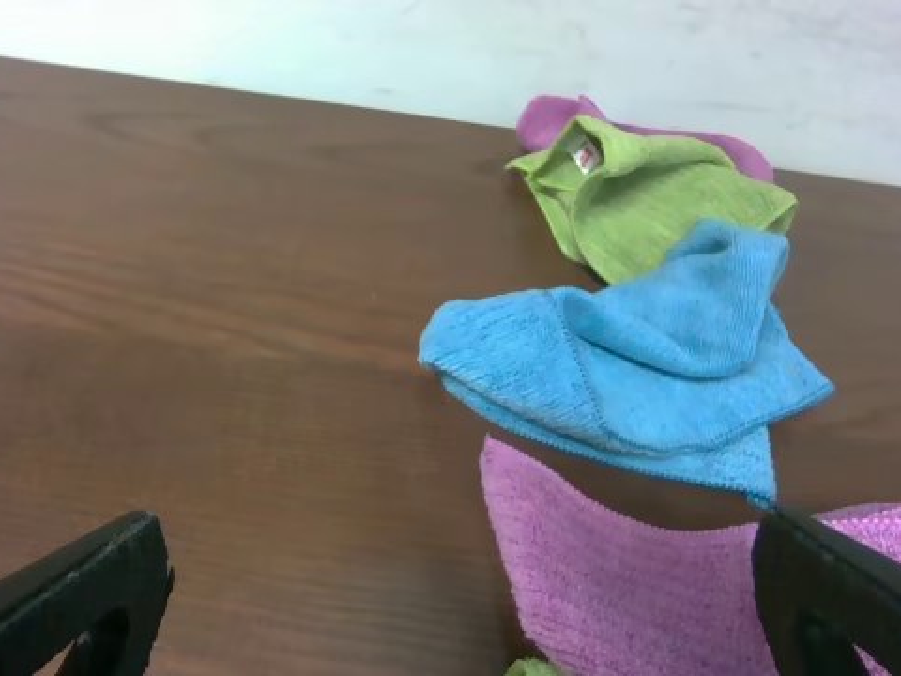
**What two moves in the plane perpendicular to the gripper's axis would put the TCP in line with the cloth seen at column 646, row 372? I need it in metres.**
Right by 0.103 meters / down by 0.082 meters

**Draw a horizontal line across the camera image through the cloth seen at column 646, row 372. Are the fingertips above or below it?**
Below

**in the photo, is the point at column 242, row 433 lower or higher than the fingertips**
Higher

